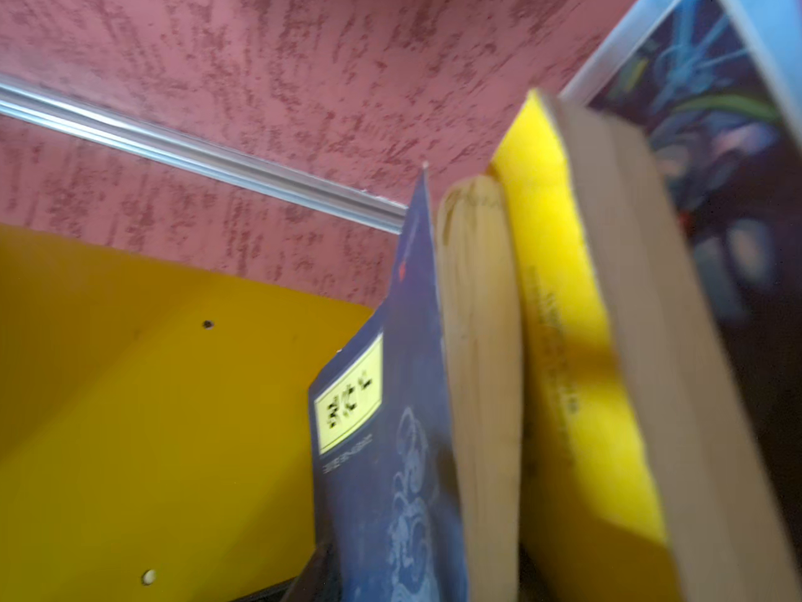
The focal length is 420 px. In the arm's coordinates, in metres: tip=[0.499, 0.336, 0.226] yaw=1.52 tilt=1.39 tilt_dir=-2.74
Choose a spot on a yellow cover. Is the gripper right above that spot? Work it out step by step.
Yellow cover: pixel (594, 532)
Spot straight below the gripper: (590, 578)
Error right in the image ≈ 0.037 m
Error up in the image ≈ 0.002 m
Image right, in the arm's axes = (cos(yaw), sin(yaw)) = (cos(1.52), sin(1.52)) = (0.051, 0.999)
Image up, in the arm's axes = (-sin(yaw), cos(yaw)) = (-0.999, 0.051)
Move = error right × image right + error up × image up = 0.037 × (0.051, 0.999) + 0.002 × (-0.999, 0.051) = (0.000, 0.037) m
New position = tip + move = (0.499, 0.336) + (0.000, 0.037) = (0.499, 0.373) m
Distance to move = √(0.000² + 0.037²) = 0.037 m
Lined up (within 0.02 m)? 0.037 ≥ 0.02, so no
